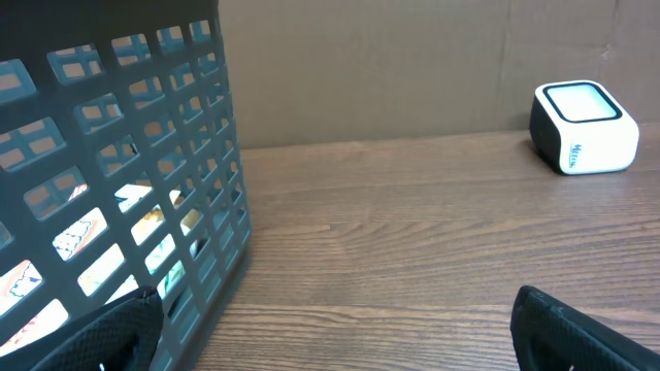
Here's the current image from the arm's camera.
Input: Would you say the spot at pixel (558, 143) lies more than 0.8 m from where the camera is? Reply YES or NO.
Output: NO
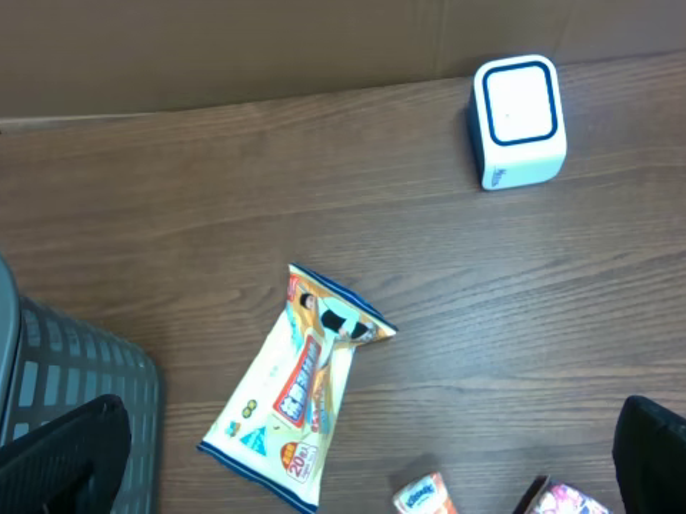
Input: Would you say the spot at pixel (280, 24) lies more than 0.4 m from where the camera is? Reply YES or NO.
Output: YES
